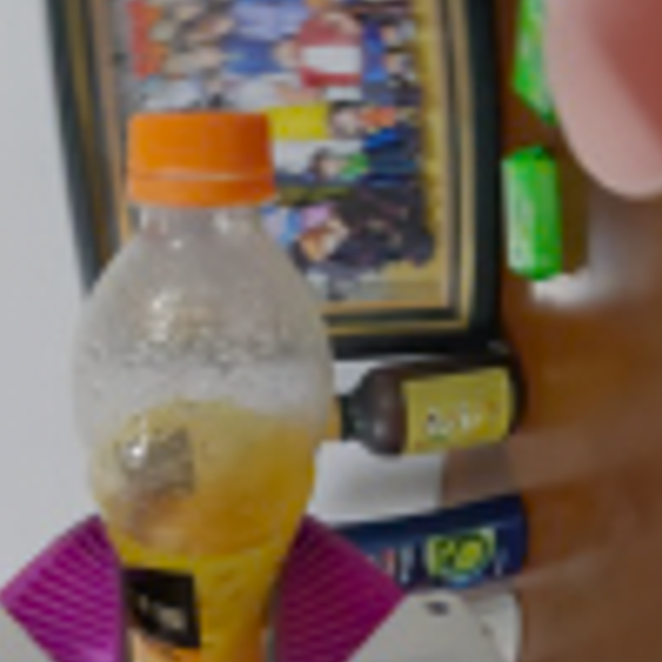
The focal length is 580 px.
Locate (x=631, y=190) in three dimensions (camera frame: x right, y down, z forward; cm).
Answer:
(10.1, -4.2, 16.8)

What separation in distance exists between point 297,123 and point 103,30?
178mm

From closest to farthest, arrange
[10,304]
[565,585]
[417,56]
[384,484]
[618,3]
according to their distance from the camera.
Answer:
[618,3] < [565,585] < [417,56] < [10,304] < [384,484]

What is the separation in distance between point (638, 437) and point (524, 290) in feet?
0.560

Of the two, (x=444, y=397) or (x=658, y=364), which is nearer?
(x=658, y=364)

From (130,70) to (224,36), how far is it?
0.271ft

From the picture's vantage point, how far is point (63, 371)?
54.6 centimetres

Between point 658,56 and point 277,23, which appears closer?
point 658,56

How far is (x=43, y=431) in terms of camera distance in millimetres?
568

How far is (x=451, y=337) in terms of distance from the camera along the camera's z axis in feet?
1.626

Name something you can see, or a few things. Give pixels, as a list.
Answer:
- clear plastic bottle [203,444]

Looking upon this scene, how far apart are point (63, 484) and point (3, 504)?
0.293ft

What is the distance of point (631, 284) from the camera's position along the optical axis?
0.306 meters

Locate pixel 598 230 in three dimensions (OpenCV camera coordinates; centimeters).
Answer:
(17.1, -5.8, 33.5)

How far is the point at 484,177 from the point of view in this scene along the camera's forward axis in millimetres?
445

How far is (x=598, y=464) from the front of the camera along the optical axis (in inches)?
13.86

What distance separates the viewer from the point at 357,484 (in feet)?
2.145

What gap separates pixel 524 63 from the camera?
335 mm
